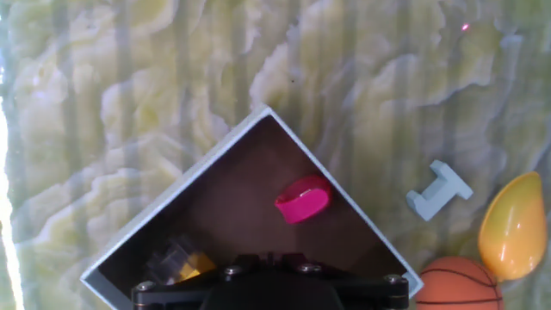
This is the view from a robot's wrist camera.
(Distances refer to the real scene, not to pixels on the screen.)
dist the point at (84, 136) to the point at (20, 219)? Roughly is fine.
Roughly 3 inches.

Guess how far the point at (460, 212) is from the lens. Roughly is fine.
Roughly 12 inches.

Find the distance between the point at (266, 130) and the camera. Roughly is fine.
Roughly 11 inches.

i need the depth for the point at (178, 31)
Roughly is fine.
Roughly 11 inches.

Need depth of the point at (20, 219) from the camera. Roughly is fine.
Roughly 11 inches.

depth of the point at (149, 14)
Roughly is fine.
Roughly 11 inches.

